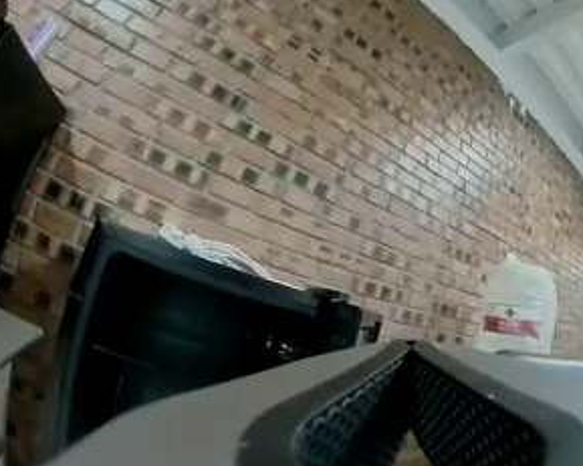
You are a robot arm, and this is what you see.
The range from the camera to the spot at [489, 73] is 129 centimeters.
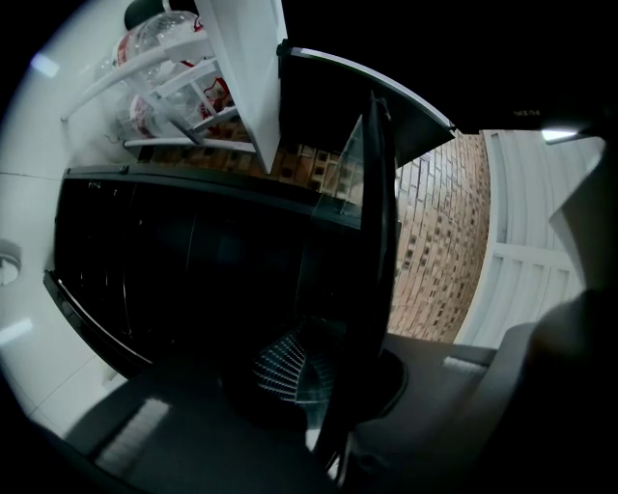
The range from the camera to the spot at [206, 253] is 38 centimeters.
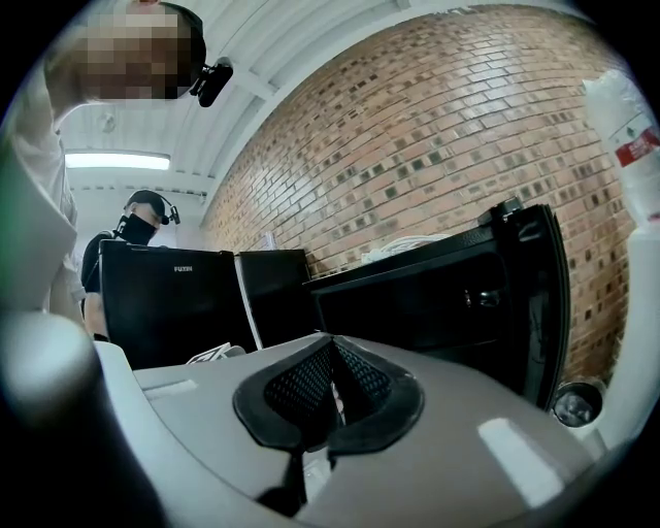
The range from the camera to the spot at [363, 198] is 63 centimeters.
